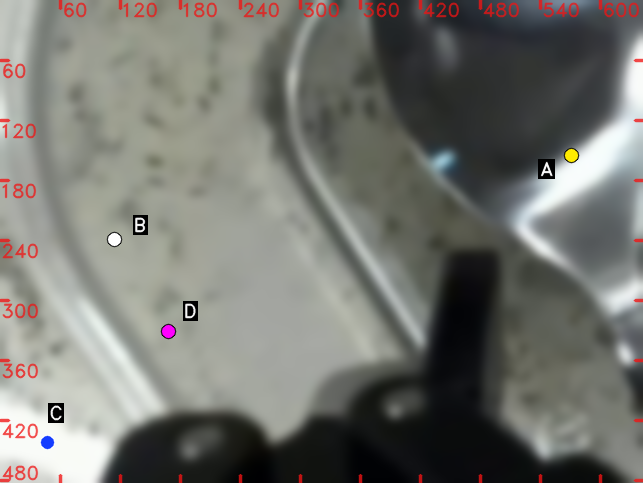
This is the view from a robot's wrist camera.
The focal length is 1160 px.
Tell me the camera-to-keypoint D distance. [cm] 18.9 centimetres
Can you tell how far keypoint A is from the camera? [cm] 16.6 centimetres
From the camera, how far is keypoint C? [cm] 19.6 centimetres
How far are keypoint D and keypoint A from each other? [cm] 6.8 centimetres
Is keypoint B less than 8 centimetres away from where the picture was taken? no
